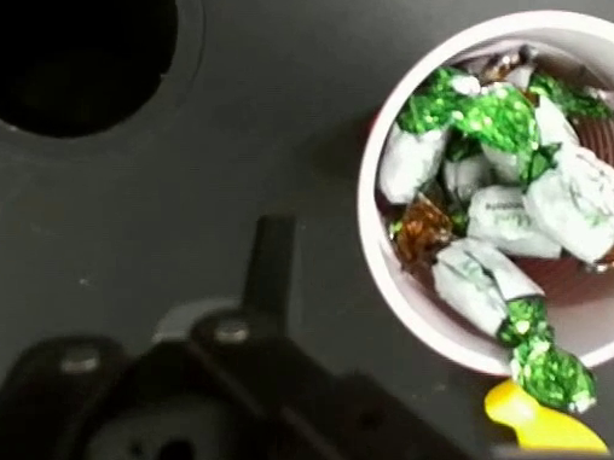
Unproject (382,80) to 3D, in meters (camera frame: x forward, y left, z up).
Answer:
(0.273, -0.024, 0.047)

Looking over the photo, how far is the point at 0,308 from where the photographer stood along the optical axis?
28.3cm

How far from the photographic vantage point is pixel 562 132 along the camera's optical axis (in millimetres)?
198

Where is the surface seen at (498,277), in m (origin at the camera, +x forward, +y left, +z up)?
(0.196, -0.043, -0.010)

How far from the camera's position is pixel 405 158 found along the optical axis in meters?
0.208

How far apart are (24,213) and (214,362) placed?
0.594ft

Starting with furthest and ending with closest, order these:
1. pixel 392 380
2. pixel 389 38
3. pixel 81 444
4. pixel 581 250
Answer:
pixel 392 380, pixel 389 38, pixel 581 250, pixel 81 444

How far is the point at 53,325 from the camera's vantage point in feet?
0.934

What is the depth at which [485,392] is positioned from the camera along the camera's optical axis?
0.295 m

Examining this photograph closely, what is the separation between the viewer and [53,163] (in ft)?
0.900

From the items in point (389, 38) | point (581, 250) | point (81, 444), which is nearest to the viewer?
point (81, 444)

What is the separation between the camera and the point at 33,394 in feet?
0.351

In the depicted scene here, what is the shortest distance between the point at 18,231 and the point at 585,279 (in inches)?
6.69

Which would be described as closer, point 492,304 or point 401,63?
point 492,304

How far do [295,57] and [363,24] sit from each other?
0.076 feet

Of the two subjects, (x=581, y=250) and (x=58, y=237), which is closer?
(x=581, y=250)

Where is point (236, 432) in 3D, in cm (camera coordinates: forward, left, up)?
(11.3, 0.9, -2.5)

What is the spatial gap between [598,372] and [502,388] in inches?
1.32

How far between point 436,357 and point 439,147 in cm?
10.4

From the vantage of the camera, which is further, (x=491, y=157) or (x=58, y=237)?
(x=58, y=237)

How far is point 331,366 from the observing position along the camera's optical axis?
29.2cm

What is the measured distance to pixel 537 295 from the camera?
0.651ft

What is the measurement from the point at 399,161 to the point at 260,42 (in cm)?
8.1
